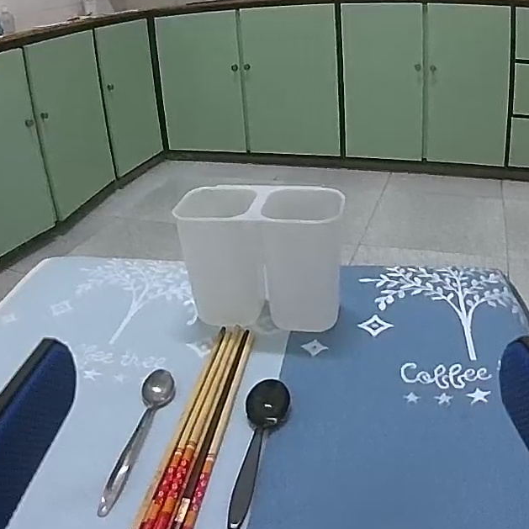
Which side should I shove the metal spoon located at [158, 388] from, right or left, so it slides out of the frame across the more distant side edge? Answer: Left
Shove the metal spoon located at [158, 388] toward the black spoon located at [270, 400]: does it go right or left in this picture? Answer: Right
